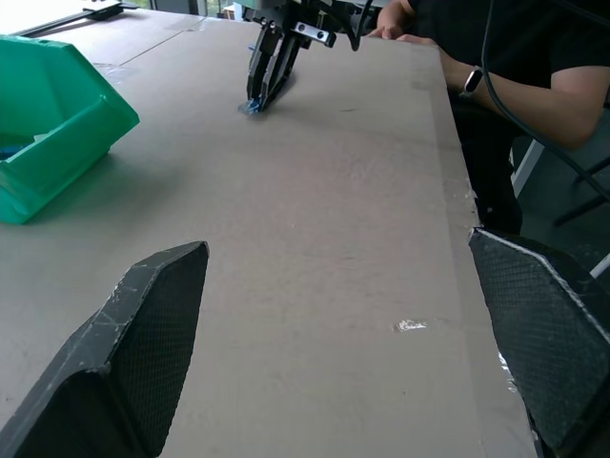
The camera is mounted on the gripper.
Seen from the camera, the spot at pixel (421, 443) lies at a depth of 0.148m.
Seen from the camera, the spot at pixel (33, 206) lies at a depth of 0.221m.
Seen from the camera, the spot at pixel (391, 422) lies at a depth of 0.154m.
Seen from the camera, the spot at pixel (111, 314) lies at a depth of 0.063m.
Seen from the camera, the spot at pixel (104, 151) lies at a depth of 0.275m.
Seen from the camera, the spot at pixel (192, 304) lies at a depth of 0.088m.
